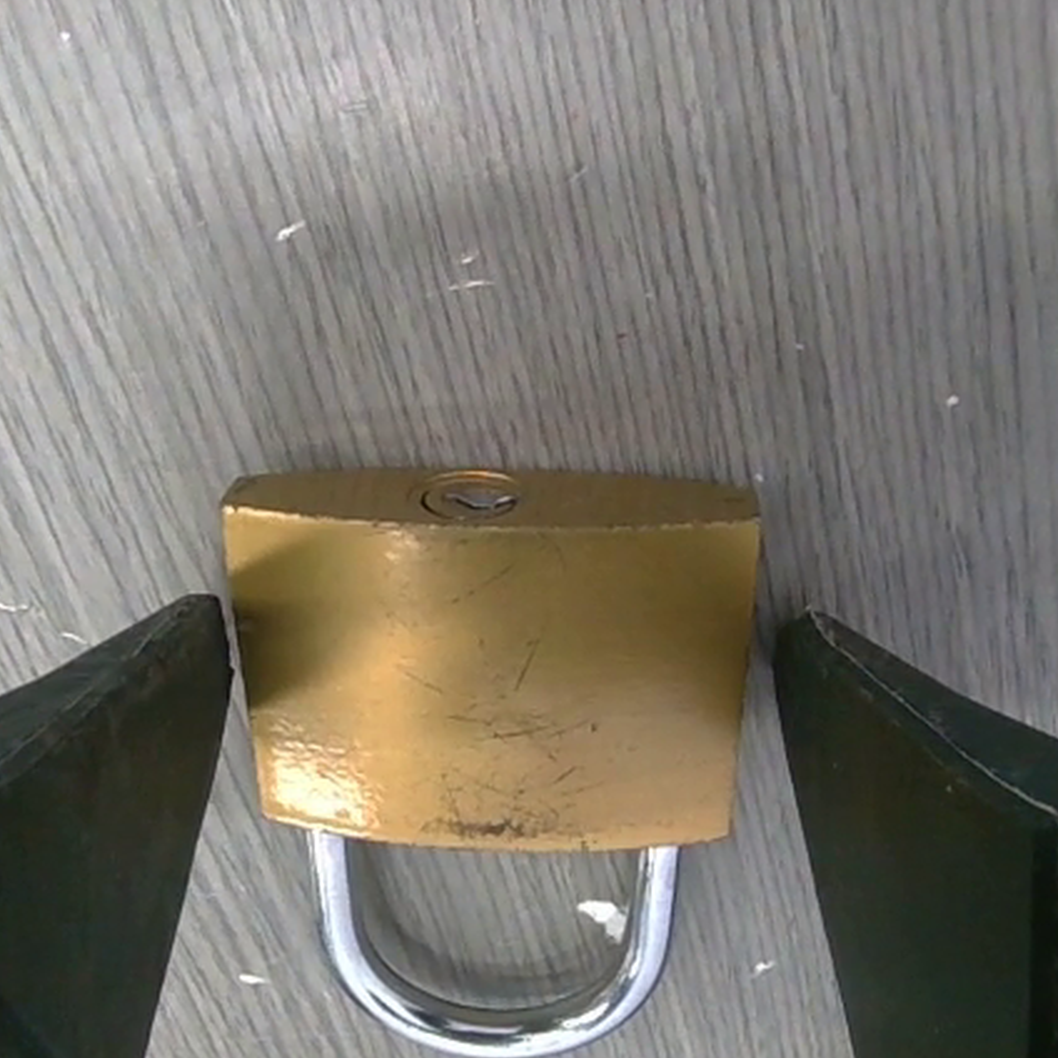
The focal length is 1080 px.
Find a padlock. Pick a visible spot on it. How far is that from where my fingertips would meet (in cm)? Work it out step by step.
Where the fingertips would meet: pixel (500, 630), depth: about 14.9 cm
Padlock: pixel (497, 617), depth: about 13.1 cm
Forward = object depth - fingertip depth = 13.1 - 14.9 = -1.8 cm
Right of the fingertips: about 0.0 cm
Down from the fingertips: about -0.4 cm
Straight-line distance = sqrt(forward^2 + right^2 + down^2) = sqrt((-1.8)^2 + 0.0^2 + (-0.4)^2) = 1.8 cm
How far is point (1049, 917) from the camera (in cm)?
7.5
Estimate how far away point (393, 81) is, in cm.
12.5
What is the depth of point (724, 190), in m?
0.128
